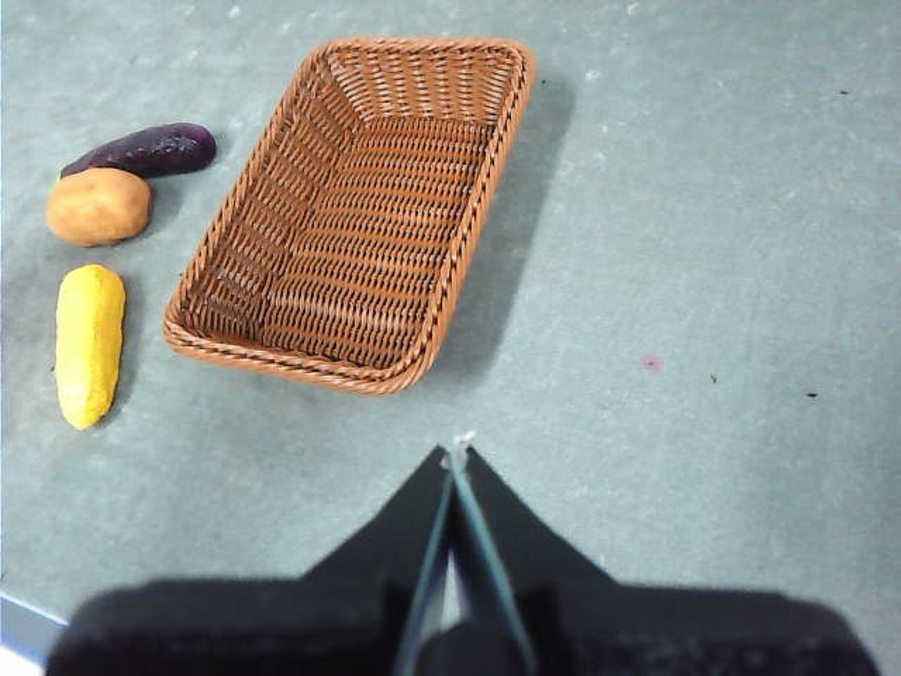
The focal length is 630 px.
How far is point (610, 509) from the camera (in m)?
0.359
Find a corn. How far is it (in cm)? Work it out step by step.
Location: (89, 347)
Opposite edges: (82, 429), (94, 264)
Apparent size = sqrt((94 - 82)**2 + (429 - 264)**2) = 165 px
Actual size ~ 12.6 cm
Distance from the camera = focal length * actual size / apparent size = 630 * 12.6 / 165 = 48.1 cm
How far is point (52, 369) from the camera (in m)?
0.496
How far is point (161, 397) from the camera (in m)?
0.461
